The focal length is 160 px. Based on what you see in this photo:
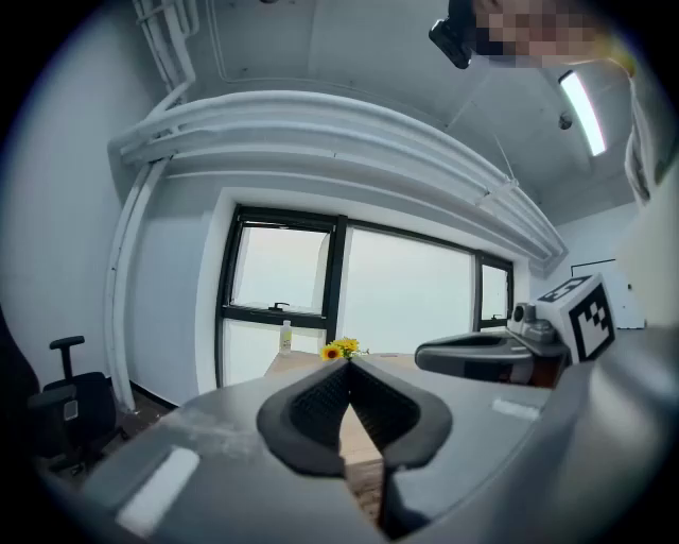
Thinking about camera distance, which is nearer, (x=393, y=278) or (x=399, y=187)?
(x=399, y=187)

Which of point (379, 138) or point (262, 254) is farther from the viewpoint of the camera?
point (262, 254)

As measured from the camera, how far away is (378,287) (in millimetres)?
1327

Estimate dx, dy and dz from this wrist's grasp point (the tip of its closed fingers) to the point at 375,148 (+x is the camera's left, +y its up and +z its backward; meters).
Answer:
(-0.187, 0.787, -0.671)

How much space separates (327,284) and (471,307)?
1.56 meters

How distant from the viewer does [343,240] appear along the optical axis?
1250 mm

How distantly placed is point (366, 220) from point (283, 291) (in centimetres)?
90.8

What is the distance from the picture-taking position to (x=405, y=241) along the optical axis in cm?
141.1

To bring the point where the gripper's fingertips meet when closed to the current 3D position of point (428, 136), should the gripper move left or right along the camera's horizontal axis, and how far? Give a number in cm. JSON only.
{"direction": "right", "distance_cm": 46.4}

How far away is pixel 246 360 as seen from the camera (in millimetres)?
1110

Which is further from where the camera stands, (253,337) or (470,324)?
(470,324)

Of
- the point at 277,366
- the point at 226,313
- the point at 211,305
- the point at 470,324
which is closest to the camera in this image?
the point at 277,366

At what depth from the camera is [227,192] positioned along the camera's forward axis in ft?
3.21

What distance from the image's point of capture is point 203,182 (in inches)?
35.15

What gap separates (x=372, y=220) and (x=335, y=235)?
0.34 m

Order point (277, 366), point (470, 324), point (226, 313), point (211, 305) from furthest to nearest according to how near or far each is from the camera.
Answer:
point (470, 324), point (226, 313), point (211, 305), point (277, 366)

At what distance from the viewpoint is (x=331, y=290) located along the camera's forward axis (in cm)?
119.7

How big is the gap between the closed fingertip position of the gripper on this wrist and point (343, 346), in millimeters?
613

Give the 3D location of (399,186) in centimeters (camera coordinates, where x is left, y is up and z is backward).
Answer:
(-44.5, 67.4, -110.0)

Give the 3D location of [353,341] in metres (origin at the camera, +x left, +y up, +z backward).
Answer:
(-0.058, -0.318, -0.718)

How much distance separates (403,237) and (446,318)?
898 millimetres

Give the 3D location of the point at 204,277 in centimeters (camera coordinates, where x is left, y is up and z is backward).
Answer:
(91.3, -2.5, -87.3)

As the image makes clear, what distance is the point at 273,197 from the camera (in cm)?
106.6

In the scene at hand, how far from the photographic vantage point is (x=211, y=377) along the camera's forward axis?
35.43 inches

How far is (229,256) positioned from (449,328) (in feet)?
6.90

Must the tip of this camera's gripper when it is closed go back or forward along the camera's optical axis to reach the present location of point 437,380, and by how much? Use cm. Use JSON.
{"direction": "back", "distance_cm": 4.4}

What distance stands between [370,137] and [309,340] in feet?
4.75
